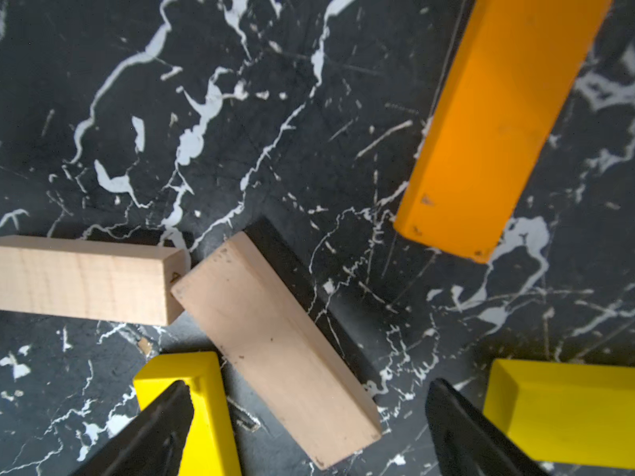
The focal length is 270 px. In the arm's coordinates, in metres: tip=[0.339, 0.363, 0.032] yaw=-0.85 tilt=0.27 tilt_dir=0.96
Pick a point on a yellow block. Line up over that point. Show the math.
Yellow block: pixel (525, 43)
Going straight down, the gripper lands at: (311, 391)
Offset right in the picture ≈ 0.055 m
Offset up in the picture ≈ 0.102 m
Picture right, in the arm's axes = (cos(yaw), sin(yaw)) = (cos(-0.85), sin(-0.85)) = (0.660, -0.751)
Picture up, in the arm's axes = (-sin(yaw), cos(yaw)) = (0.751, 0.660)
Move = offset right × picture right + offset up × picture up = 0.055 × (0.660, -0.751) + 0.102 × (0.751, 0.660) = (0.113, 0.026) m
New position = tip + move = (0.339, 0.363) + (0.113, 0.026) = (0.452, 0.389) m
Length of the move = √(0.113² + 0.026²) = 0.116 m
Lined up before moving (within 0.02 m)? 0.116 ≥ 0.02, so no
